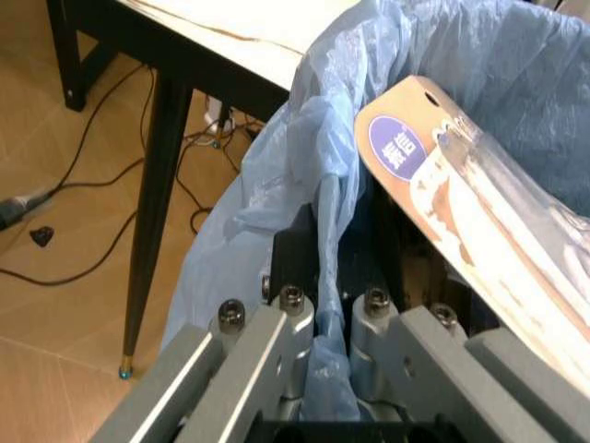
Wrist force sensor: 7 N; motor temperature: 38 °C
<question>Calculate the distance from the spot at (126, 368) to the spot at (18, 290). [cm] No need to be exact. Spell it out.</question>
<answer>Thirty-four centimetres</answer>
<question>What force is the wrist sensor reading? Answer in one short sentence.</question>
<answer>The wrist force sensor reads 7 N.</answer>
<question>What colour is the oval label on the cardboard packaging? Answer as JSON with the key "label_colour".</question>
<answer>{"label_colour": "purple"}</answer>
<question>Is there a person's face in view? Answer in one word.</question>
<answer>No</answer>
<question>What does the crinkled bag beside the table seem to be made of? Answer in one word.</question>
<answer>Plastic</answer>
